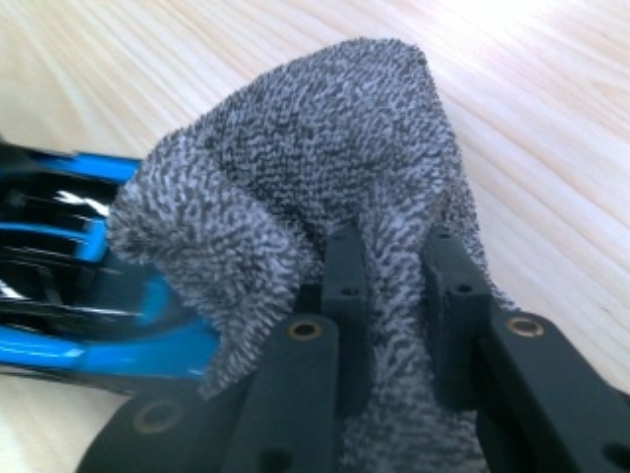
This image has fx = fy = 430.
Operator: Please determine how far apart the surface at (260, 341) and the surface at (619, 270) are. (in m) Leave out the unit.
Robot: 0.120
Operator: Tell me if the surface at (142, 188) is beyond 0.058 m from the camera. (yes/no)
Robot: yes
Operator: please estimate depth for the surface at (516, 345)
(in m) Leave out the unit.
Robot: 0.062
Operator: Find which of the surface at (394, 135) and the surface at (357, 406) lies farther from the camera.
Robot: surface at (394, 135)
